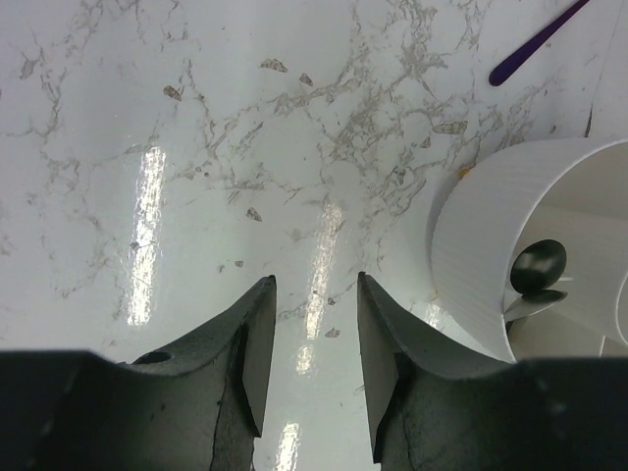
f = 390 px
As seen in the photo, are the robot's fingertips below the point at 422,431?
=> no
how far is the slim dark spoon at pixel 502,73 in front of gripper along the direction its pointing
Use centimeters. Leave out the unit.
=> 17.5
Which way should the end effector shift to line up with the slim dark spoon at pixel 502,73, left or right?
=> right
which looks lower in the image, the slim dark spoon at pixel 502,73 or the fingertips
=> the fingertips
